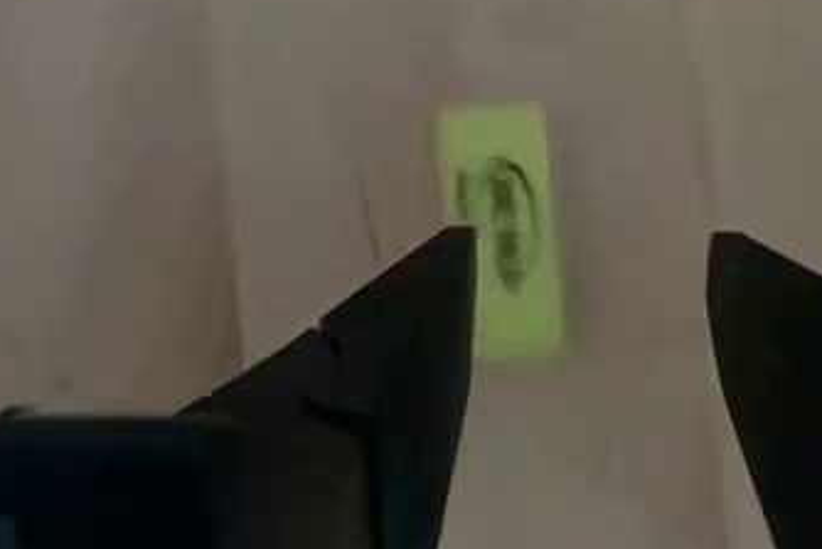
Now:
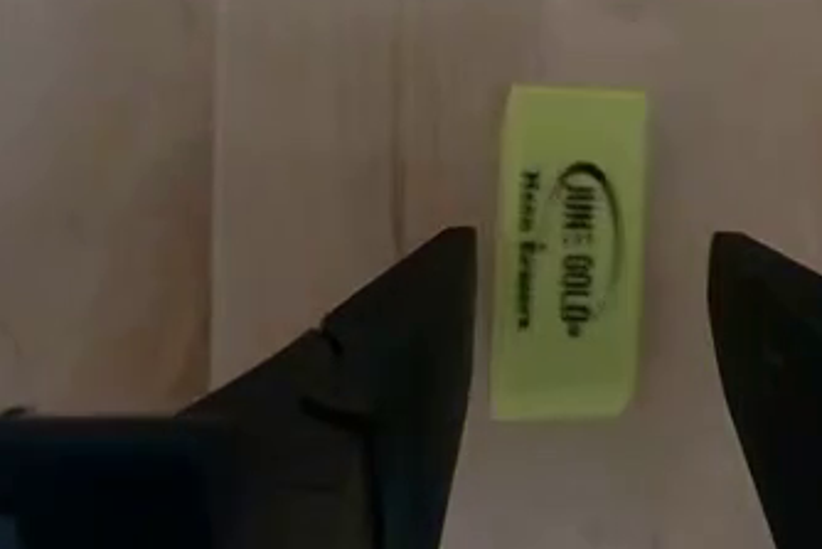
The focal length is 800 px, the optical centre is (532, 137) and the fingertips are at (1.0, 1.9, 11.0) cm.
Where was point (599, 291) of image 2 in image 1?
[526, 257]
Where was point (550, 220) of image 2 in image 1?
[481, 207]
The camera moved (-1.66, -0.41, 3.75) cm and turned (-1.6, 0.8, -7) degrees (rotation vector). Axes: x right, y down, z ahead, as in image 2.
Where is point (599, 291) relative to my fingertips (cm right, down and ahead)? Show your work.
In image 1: (526, 257)
Lens distortion: small
With the camera's turn undone = (526, 257) rotated by (1.6, -0.8, 7) degrees = (502, 232)
Parallax in x = 502 − 599 = -97 px
Pixels from centre = 502 − 532 = -30 px
Depth = (focal length × move right − pixels from centre × move ahead) ÷ parallax = (800 × (-1.66) − (-30) × 3.75) ÷ (-97) = (-1328 − (-112.5)) ÷ (-97) = -1215.5 ÷ (-97) = 12.5 cm
Right of the camera = (x − centre x) × depth ÷ focal length = (599 − 532) × 12.5 ÷ 800 = 1.0 cm
Down from the camera = (y − centre y) × depth ÷ focal length = (291 − 137) × 12.5 ÷ 800 = 2.4 cm
Offset = (right, down, depth) − fingertips = (1.0, 2.4, 12.5) − (1.0, 1.9, 11.0) = (0.0, 0.5, 1.5) cm
Between the fingers? maybe
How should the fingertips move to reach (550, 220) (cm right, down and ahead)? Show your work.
In image 1: (481, 207)
Lens distortion: small
With the camera's turn undone = (481, 207) rotated by (1.6, -0.8, 7) degrees = (463, 177)
Parallax in x = 463 − 550 = -87 px
Pixels from centre = 463 − 532 = -69 px
Depth = (focal length × move right − pixels from centre × move ahead) ÷ parallax = (800 × (-1.66) − (-69) × 3.75) ÷ (-87) = (-1328 − (-258.75)) ÷ (-87) = -1069.25 ÷ (-87) = 12.3 cm
Right of the camera = (x − centre x) × depth ÷ focal length = (550 − 532) × 12.3 ÷ 800 = 0.3 cm
Down from the camera = (y − centre y) × depth ÷ focal length = (220 − 137) × 12.3 ÷ 800 = 1.3 cm
Offset = (right, down, depth) − fingertips = (0.3, 1.3, 12.3) − (1.0, 1.9, 11.0) = (-0.7, -0.6, 1.3) cm
Between the fingers? maybe
